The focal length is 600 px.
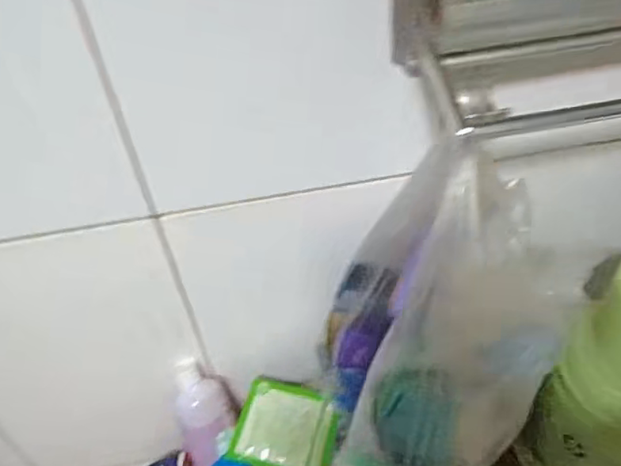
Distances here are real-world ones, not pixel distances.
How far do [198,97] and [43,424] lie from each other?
518 mm

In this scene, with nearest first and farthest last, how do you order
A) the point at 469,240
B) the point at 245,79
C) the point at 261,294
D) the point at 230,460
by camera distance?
the point at 469,240 < the point at 245,79 < the point at 230,460 < the point at 261,294

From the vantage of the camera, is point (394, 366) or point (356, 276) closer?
point (394, 366)

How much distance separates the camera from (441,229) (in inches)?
17.54

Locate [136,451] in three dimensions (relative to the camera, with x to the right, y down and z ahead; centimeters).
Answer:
(-24.6, 30.9, 85.9)

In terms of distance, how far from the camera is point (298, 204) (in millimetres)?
654

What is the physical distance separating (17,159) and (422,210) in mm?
466

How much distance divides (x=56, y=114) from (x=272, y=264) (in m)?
0.297

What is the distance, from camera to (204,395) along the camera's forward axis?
25.79 inches

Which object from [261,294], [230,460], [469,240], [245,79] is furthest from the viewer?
[261,294]

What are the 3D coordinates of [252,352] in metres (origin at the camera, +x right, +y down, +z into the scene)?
(-0.067, 0.137, 0.693)

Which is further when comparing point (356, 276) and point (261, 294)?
point (261, 294)

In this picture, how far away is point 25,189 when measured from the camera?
26.70 inches

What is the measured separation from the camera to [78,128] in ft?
2.319

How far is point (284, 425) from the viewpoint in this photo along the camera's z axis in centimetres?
63.8

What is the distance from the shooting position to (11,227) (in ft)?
2.214

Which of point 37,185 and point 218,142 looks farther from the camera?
point 37,185

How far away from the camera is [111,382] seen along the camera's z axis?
806 mm

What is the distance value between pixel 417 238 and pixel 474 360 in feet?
0.333

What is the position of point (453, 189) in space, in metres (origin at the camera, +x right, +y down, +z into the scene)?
(0.106, -0.032, 0.441)

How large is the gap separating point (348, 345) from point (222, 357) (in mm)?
199

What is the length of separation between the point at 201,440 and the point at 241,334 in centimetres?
12.1

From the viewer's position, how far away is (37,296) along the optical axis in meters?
0.707
